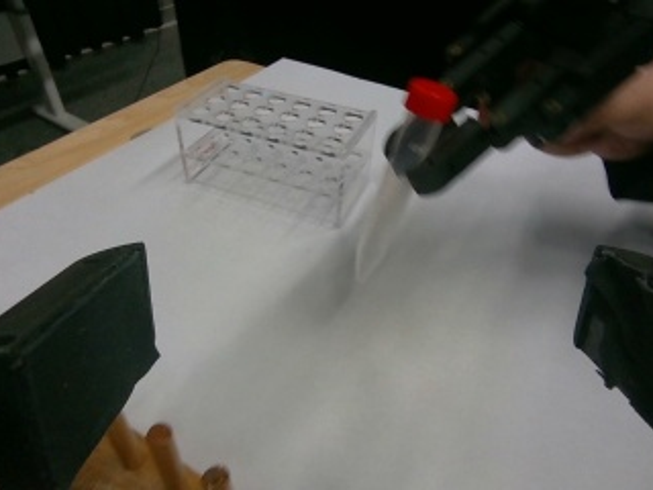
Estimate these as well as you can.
The red-capped tube at 421,123 lies at roughly 196 mm from the camera.
The point at 160,29 sits 2446 mm from the camera.
The point at 94,43 lies at roughly 2158 mm from the camera.
Comparing the point at 186,415 with the point at 194,266, the object at greater depth is the point at 194,266.
From where the picture was taken, the point at 131,37 is about 2310 mm away.
Relative to the camera, the point at 37,450 sits at a depth of 58 mm.
The range from the camera to the point at 551,56 is 214 mm.
